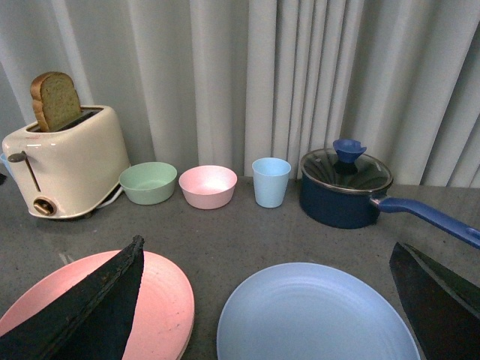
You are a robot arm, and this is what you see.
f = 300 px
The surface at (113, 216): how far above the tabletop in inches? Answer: Approx. 0.0 inches
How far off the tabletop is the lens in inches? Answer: Approx. 13.7 inches
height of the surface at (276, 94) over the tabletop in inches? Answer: Approx. 7.7 inches
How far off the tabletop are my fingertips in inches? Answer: Approx. 10.9 inches
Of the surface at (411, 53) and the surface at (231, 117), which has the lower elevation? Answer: The surface at (231, 117)
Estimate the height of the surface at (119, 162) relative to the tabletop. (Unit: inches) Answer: Approx. 2.3 inches
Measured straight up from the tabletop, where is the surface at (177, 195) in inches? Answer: Approx. 0.0 inches
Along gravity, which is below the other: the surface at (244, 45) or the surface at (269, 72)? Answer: The surface at (269, 72)
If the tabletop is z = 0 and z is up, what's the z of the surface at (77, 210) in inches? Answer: Approx. 1.2 inches
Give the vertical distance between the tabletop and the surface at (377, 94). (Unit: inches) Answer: Approx. 8.0 inches
